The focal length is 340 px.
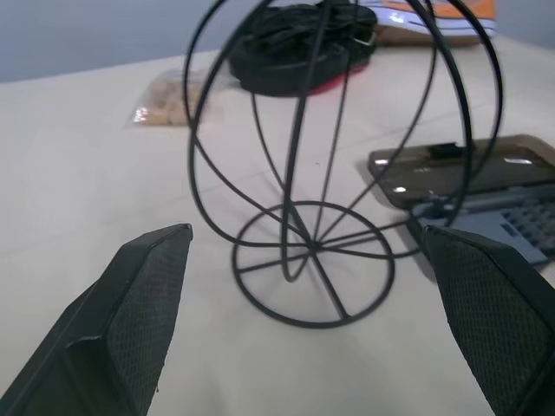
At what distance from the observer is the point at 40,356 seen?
0.055 meters

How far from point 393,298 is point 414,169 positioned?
156mm

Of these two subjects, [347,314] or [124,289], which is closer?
[124,289]

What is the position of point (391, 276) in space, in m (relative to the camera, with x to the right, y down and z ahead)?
(0.084, 0.050, 0.252)

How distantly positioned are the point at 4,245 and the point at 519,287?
1.132ft

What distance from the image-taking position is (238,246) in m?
0.274

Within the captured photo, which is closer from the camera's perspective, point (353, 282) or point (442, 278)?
point (442, 278)

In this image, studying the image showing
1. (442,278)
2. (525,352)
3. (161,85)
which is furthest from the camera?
(161,85)

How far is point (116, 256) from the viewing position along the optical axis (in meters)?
0.074

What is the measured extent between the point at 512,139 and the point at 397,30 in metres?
0.308

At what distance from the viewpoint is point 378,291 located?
24.3 cm

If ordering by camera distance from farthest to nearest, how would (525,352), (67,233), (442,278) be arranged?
(67,233), (442,278), (525,352)

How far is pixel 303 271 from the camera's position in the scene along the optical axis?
0.842ft

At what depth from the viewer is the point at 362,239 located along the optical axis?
280 millimetres

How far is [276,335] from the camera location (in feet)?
0.715

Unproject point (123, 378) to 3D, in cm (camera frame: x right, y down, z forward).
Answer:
(-2.8, 3.1, 6.1)

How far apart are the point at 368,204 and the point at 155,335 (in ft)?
0.864

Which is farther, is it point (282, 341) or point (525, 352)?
point (282, 341)

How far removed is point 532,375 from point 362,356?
158 millimetres

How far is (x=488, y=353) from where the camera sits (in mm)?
72

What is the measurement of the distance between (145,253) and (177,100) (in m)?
0.413

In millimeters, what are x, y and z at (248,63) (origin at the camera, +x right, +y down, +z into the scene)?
(-42, -206, 480)

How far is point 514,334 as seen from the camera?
2.54 inches
